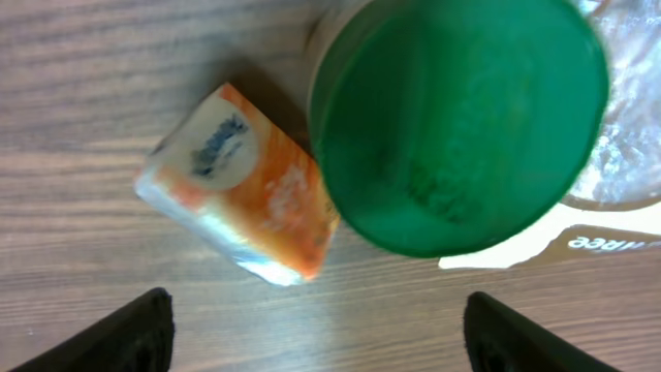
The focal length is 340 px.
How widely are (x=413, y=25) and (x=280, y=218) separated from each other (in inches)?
3.18

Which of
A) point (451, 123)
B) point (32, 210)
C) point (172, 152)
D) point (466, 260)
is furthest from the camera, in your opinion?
point (466, 260)

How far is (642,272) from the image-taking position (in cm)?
23.0

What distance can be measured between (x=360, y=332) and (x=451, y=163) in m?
0.19

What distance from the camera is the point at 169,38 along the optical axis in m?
0.13

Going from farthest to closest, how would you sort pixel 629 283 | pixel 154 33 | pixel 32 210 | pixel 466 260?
pixel 629 283 > pixel 466 260 > pixel 32 210 > pixel 154 33

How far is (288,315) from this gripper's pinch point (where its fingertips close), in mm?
132

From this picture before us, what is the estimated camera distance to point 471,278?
216mm

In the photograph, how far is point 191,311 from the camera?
8.07 inches

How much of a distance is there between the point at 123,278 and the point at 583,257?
28.4cm

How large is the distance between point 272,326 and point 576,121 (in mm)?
201

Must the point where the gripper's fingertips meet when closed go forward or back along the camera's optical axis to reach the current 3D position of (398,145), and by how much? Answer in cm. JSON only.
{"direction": "back", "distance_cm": 2.2}

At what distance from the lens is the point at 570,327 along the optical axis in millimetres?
252

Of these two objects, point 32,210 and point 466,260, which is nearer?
point 32,210

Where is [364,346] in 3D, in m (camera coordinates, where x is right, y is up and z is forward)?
(0.026, -0.115, 0.237)

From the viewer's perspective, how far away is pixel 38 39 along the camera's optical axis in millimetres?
129

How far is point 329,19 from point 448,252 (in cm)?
10.1

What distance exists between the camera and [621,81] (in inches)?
6.16

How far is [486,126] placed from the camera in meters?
0.07

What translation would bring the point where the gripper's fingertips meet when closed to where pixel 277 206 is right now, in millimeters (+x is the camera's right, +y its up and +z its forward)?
(-18, 27, 29)

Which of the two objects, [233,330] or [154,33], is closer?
[154,33]

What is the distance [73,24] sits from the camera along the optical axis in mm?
127

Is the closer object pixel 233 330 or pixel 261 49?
pixel 261 49

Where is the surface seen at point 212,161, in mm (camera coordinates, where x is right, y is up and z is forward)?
(-39, 8, 114)

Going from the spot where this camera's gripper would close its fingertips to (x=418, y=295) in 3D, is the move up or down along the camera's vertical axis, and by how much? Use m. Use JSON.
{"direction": "down", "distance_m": 0.037}

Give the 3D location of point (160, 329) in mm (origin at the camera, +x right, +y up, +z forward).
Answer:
(-42, -37, 84)

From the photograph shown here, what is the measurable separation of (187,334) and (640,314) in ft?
1.09
